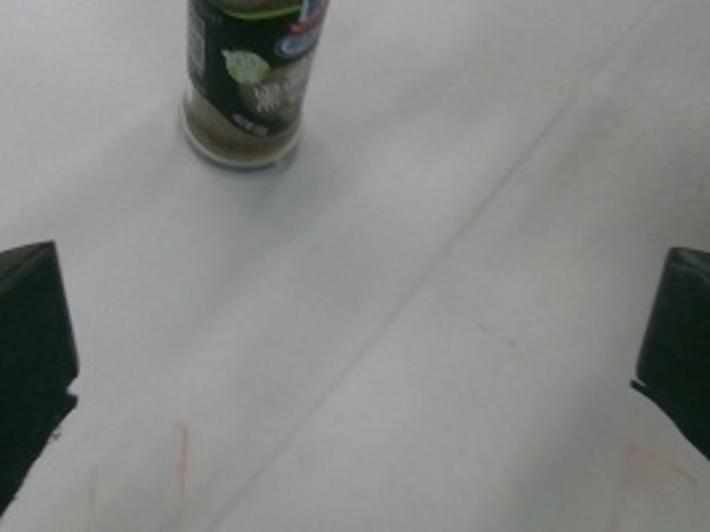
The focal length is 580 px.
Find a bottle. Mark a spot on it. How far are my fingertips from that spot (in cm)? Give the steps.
Where the fingertips would meet: pixel (347, 294), depth ≈ 10.8 cm
Bottle: pixel (253, 35), depth ≈ 14.6 cm
Ahead = object depth - fingertip depth = 14.6 - 10.8 = 3.8 cm
Right of the fingertips ≈ -2.2 cm
Down from the fingertips ≈ -6.7 cm
Distance = √(ahead² + right² + down²) = √(3.8² + (-2.2)² + (-6.7)²) = 8.0 cm
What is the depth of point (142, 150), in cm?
19.1
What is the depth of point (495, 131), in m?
0.229
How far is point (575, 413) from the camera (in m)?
0.186
